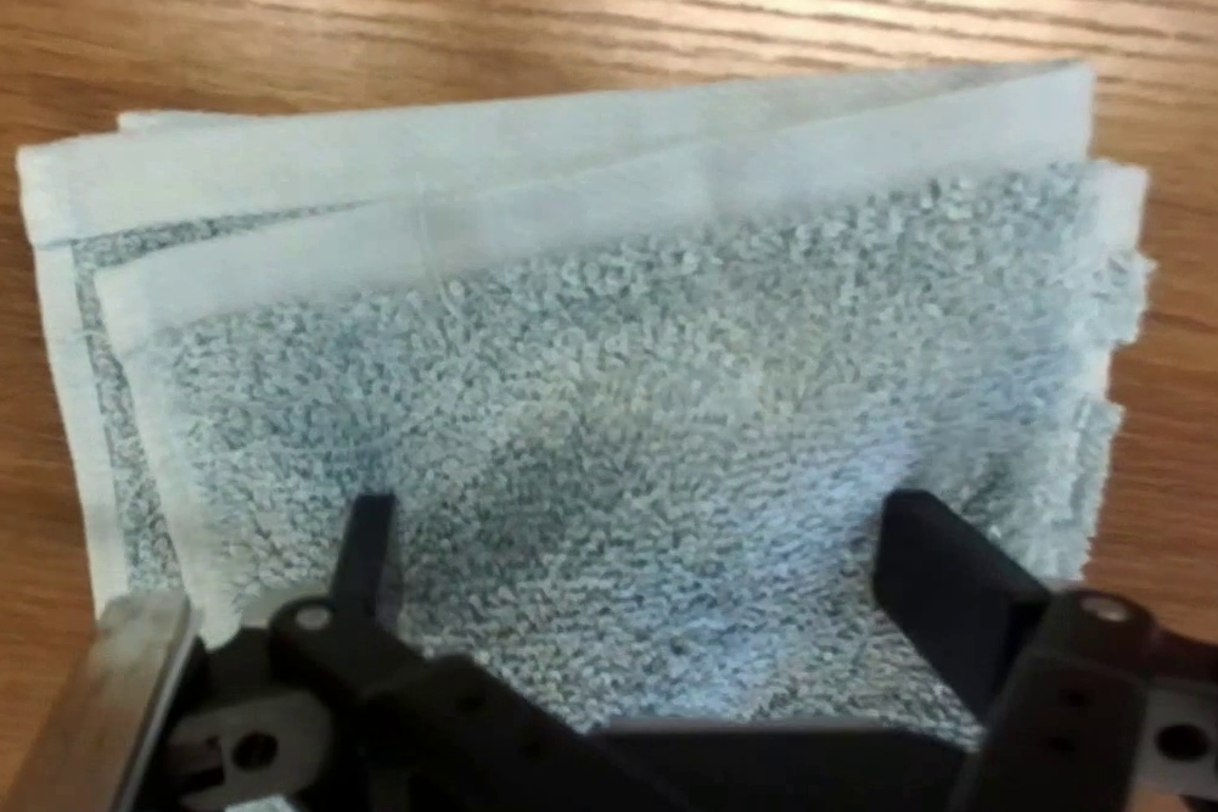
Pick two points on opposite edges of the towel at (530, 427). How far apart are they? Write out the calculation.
Actual span ≈ 18.9 cm
Endpoints: (72, 453), (1108, 396)
Span in pixels = √((1108 − 72)² + (453 − 396)²) = 1038 px
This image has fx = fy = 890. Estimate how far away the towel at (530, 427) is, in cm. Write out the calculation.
Depth = focal length × actual span ÷ span in pixels = 890 × 18.9 ÷ 1038 = 16.2 cm
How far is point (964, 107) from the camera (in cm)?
15.0
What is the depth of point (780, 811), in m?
0.082
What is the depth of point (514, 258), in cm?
15.7
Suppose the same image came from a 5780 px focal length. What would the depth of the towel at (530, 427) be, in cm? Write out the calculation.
Depth = focal length × actual span ÷ span in pixels = 5780 × 18.9 ÷ 1038 = 105.2 cm
